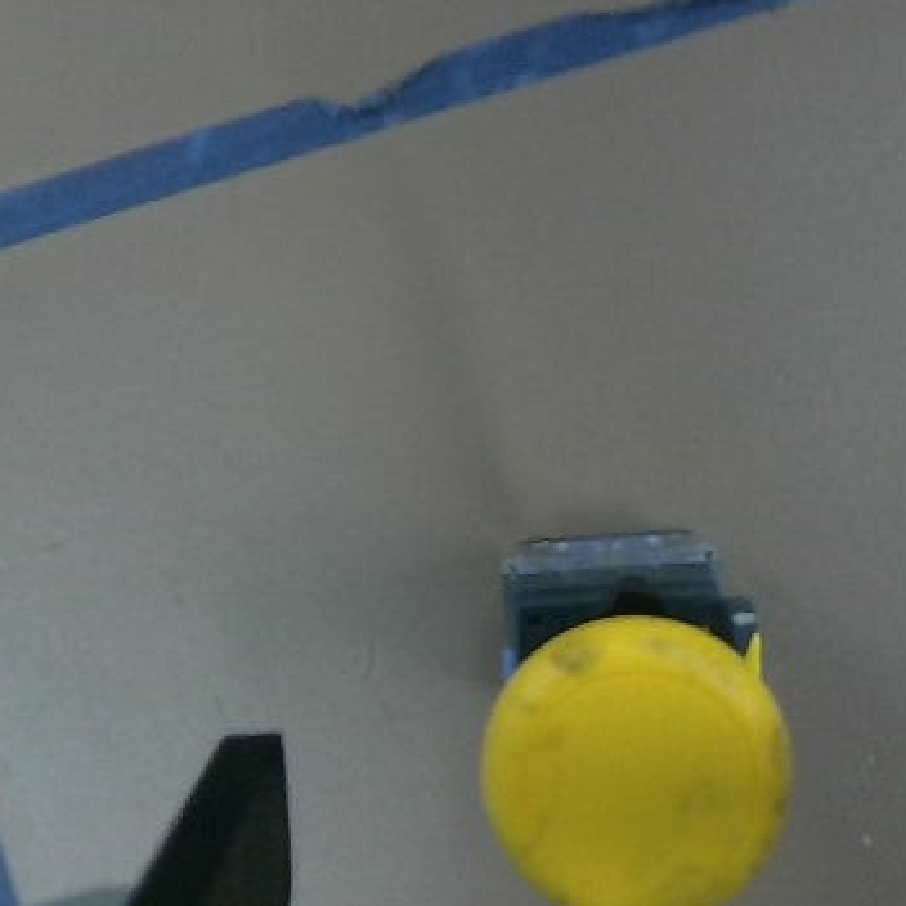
Aligning the claw with the yellow cap in the gripper's frame takes 0 cm left and 1 cm up.
